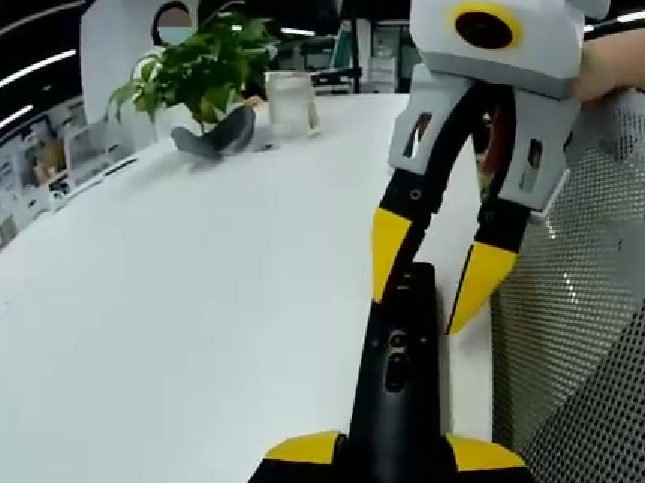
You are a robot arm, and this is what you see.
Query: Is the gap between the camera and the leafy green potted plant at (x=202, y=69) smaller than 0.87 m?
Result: yes
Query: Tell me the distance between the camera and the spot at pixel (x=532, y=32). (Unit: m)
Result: 0.082
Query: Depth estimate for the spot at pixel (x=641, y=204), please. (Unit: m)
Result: 0.109
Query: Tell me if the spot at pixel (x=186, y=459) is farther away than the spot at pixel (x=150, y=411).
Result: no
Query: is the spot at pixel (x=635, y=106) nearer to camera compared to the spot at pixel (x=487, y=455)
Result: no
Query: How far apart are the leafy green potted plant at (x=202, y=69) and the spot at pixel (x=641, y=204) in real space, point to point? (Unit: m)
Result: 0.672
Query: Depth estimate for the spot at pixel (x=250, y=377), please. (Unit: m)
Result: 0.159
